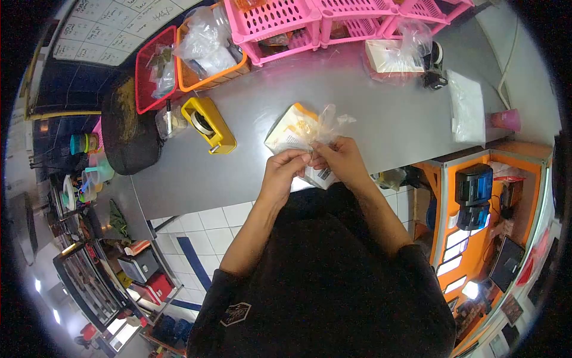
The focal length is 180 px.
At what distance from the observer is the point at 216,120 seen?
0.519 m

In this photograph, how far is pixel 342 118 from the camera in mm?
305

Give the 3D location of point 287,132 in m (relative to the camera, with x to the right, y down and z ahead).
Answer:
(0.000, -0.096, 0.384)

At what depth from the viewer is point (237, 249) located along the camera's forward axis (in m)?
0.358

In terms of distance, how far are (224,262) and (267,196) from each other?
18.6 centimetres

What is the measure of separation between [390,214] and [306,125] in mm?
246

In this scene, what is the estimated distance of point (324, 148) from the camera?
12.76 inches

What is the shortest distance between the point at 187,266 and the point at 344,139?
231.1cm

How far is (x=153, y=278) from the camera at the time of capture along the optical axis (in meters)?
1.642

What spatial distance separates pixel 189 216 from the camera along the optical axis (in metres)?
1.627

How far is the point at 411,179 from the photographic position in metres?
0.952

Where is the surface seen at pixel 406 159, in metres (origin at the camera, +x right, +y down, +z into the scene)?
(0.405, -0.063, 0.526)

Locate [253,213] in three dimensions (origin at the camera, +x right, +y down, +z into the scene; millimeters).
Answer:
(-65, 70, 354)

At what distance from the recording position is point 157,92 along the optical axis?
0.482 metres

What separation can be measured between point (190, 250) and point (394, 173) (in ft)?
6.860

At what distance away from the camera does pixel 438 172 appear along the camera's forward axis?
512 mm
